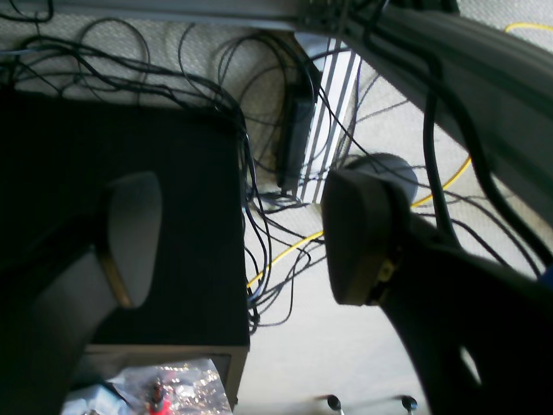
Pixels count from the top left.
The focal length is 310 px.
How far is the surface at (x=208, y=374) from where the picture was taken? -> Its depth is about 0.282 m.
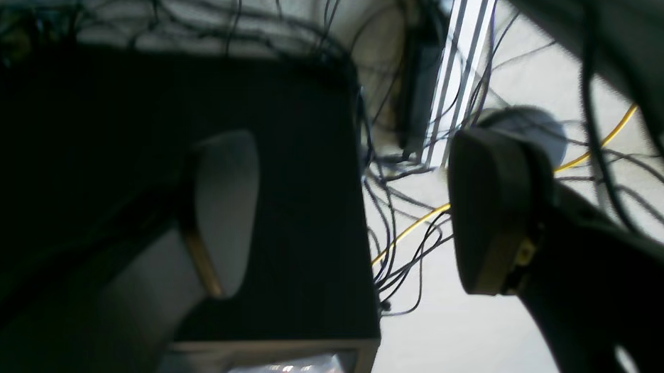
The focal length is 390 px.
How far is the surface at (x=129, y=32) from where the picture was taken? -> Its depth is about 0.623 m.
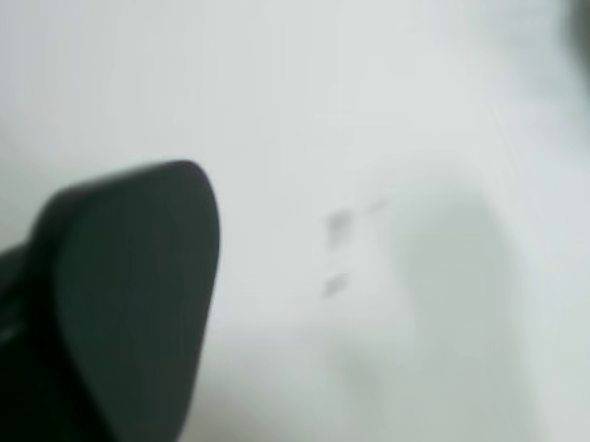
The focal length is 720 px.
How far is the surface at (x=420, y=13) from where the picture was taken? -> Its depth is about 0.224 m.
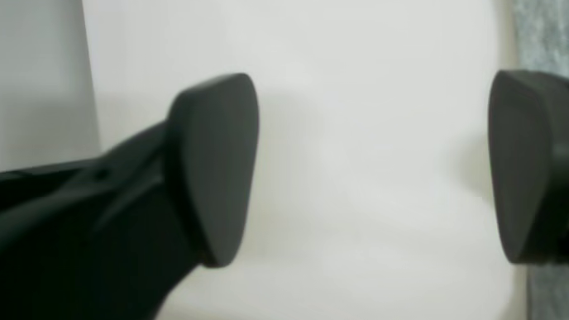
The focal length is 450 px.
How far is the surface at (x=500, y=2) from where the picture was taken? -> Its depth is about 0.176 m.
